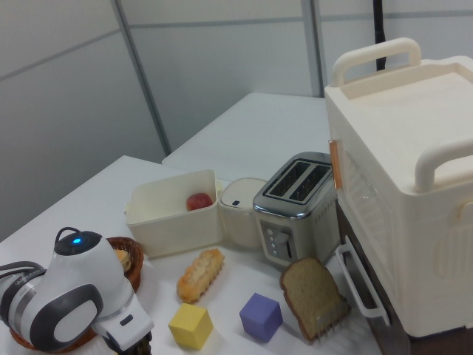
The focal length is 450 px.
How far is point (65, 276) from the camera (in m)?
0.661
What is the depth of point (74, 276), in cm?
66.6
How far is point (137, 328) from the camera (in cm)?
72.5
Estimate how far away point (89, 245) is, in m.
0.683
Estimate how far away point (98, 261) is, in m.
0.686
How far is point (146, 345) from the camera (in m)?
0.866
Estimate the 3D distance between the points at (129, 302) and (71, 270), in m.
0.132
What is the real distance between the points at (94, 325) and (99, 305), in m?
0.074
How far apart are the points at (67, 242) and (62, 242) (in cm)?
0.9
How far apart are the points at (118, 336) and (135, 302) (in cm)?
6.1
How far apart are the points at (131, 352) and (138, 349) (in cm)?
1.4
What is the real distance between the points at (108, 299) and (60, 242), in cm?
11.8
